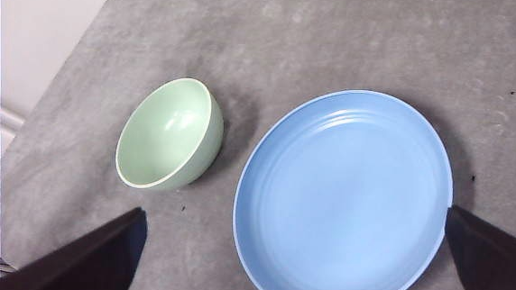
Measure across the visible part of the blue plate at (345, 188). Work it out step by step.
Real size ≈ 18.8 cm
Edge pixels: (234, 204), (450, 204)
Size in the image = 450 - 234 = 216 px
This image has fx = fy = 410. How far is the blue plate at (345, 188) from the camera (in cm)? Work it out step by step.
Depth = focal length × real size / size in the image = 410 × 18.8 / 216 = 35.7 cm
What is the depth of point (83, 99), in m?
0.683
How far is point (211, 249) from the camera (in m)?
0.406
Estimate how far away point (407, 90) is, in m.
0.388
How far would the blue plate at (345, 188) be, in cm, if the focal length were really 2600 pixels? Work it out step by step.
Depth = focal length × real size / size in the image = 2600 × 18.8 / 216 = 226.3 cm
